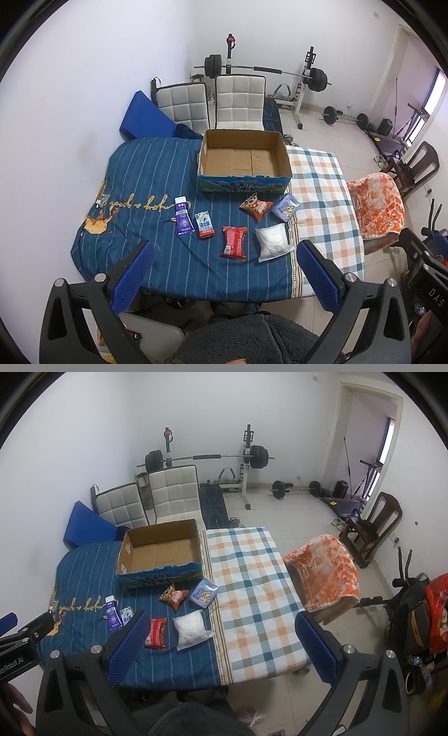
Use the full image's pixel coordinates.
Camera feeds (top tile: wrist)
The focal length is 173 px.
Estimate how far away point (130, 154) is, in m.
0.711
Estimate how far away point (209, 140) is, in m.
0.747
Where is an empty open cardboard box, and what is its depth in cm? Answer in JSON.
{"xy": [243, 162], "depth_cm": 73.6}
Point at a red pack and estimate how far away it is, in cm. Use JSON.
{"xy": [235, 241], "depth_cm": 53.3}
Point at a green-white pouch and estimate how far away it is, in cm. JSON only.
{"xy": [205, 224], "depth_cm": 56.8}
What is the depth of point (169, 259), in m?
0.513
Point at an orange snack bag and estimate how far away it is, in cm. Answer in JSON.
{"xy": [255, 207], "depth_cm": 58.8}
